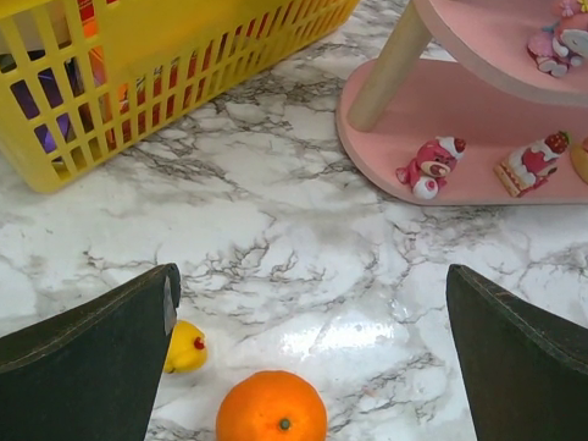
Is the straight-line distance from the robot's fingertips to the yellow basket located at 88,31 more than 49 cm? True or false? False
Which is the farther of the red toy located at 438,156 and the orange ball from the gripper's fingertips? The red toy
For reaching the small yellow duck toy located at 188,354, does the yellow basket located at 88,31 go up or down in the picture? Down
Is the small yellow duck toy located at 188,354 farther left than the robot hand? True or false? True
